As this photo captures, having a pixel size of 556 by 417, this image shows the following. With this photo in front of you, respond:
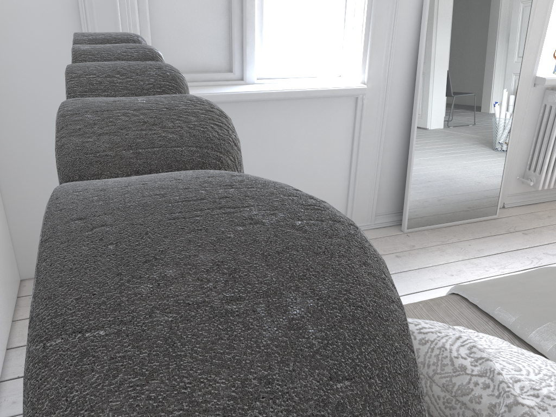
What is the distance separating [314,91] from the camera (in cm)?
223

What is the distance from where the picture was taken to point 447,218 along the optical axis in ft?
9.18

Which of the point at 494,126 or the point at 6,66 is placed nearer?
the point at 6,66

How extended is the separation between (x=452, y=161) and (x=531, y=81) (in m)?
0.67

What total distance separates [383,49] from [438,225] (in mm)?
1065

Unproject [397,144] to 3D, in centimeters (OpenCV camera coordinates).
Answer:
(65, -34, 263)

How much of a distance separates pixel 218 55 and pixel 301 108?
468 mm

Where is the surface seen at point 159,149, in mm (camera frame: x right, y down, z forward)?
(-61, -29, 246)

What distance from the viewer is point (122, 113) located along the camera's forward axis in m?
0.27

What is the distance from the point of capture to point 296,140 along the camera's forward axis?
2.40 m

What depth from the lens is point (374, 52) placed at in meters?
2.34

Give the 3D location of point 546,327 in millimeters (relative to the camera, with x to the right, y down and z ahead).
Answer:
(591, 266, 1060)

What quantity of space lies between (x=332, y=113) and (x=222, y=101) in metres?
0.60

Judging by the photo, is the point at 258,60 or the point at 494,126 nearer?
the point at 258,60

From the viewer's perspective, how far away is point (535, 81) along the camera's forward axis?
2761 mm

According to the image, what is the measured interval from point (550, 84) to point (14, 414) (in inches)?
117

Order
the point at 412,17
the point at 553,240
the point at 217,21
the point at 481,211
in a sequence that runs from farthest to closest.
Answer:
the point at 481,211, the point at 553,240, the point at 412,17, the point at 217,21

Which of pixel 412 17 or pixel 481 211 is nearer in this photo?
pixel 412 17

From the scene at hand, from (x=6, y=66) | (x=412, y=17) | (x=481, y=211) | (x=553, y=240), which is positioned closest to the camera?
(x=6, y=66)

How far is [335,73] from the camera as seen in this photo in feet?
8.00

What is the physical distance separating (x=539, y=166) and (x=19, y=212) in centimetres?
287

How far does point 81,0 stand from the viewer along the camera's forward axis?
5.99 feet

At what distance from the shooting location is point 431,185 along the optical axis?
8.80 ft
